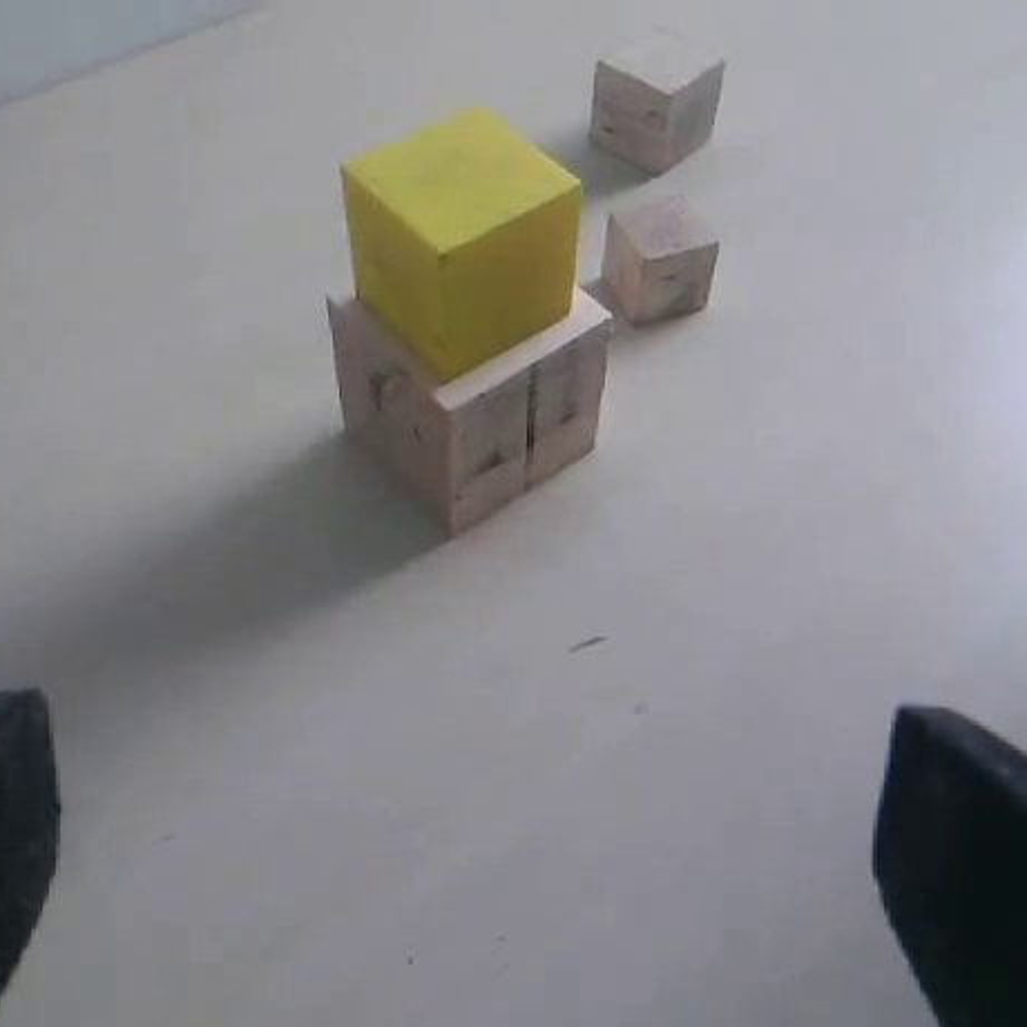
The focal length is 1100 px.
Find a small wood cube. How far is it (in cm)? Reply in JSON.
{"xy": [659, 255], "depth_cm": 49.7}
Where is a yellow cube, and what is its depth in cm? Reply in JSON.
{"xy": [465, 213], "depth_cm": 36.0}
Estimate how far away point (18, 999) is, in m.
0.341
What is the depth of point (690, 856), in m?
0.365
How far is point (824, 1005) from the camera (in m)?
0.337
